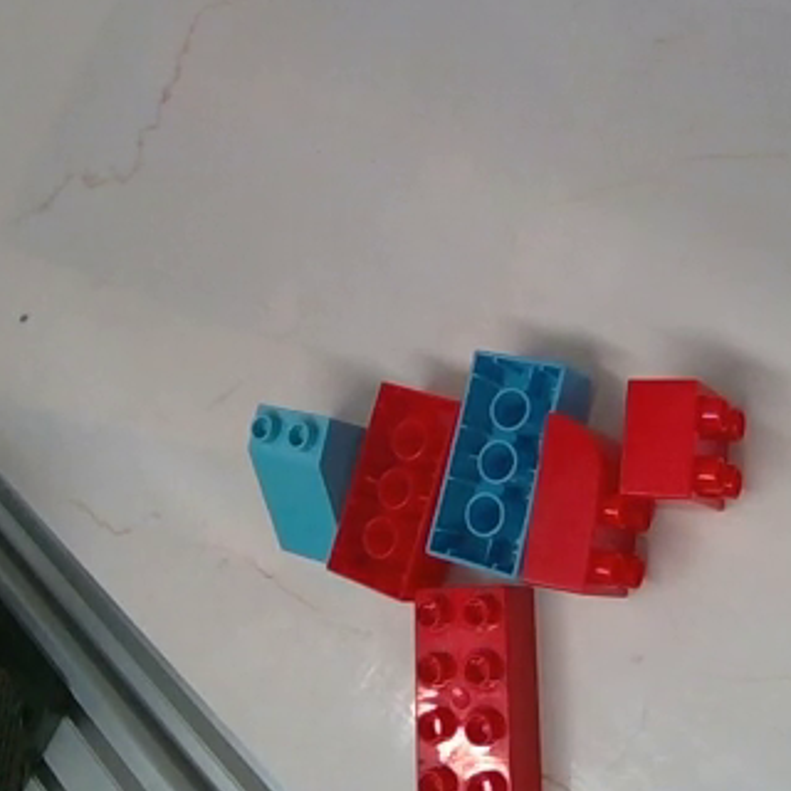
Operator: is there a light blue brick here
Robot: Yes.
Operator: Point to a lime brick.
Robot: No lime brick in view.
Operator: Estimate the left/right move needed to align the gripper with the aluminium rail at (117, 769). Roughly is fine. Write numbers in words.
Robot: Twelve centimetres to the left.
